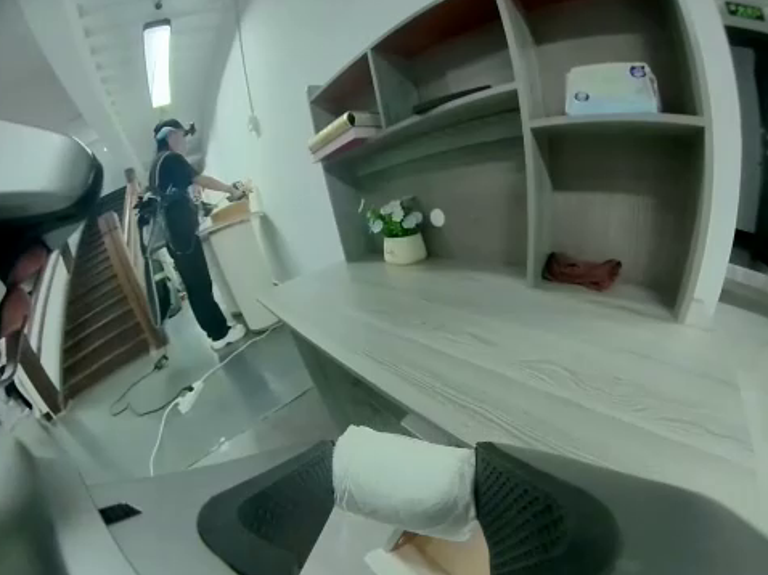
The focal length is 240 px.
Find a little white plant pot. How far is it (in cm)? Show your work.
Pixel: (404, 251)
Edges: (385, 253), (425, 247)
Size in pixels = sqrt((425 - 385)**2 + (253 - 247)**2) = 40 px
Real size ~ 10.9 cm
Depth = focal length * real size / size in pixels = 240 * 10.9 / 40 = 65.4 cm
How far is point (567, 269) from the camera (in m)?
0.379
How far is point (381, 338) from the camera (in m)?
0.333
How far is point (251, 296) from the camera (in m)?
1.337
